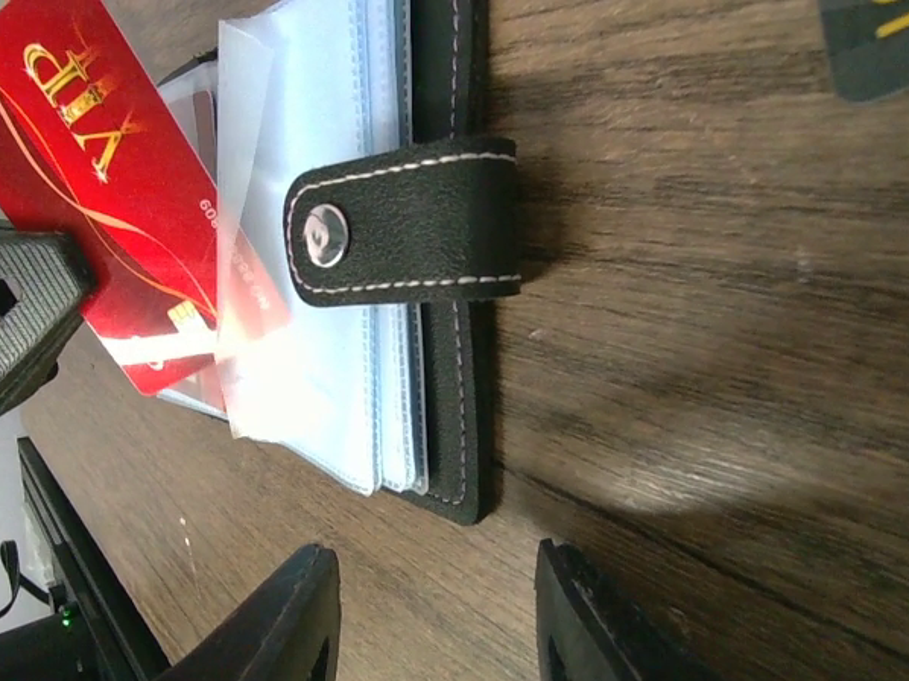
### Up or down in my own frame, to aim at the red card at (57, 117)?
To line up on the red card at (57, 117), the camera view shows the gripper should go up.

### Aligning with the dark grey card marked VIP at (871, 34). Lateral correction? Vertical correction? Use cm.
Aligning the claw with the dark grey card marked VIP at (871, 34) in the gripper's frame takes 4.3 cm to the right and 7.6 cm up.

### I need to line up with the red card at (57, 117). How far sideways? Use cm.
The TCP must translate sideways to align with the red card at (57, 117), by 8.3 cm to the left.

### Would moving the gripper 20 cm in its pointing direction leave it still before the red card at (57, 117)?
no

